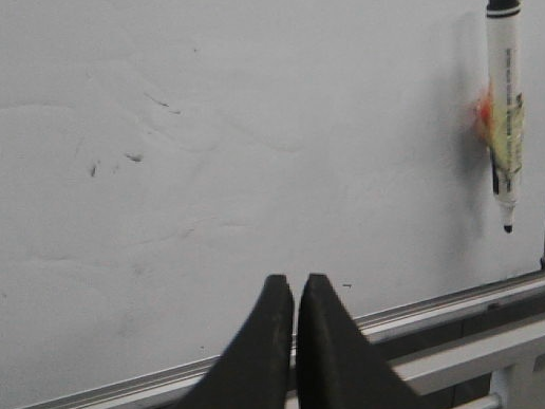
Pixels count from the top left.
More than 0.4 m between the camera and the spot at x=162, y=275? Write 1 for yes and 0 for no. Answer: 0
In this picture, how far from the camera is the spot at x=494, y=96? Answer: About 26.8 cm from the camera.
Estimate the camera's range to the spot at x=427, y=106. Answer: Roughly 27.4 cm from the viewpoint.
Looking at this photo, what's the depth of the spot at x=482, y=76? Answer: Maybe 27.9 cm.
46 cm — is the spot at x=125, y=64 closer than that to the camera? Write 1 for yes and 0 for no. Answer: 1
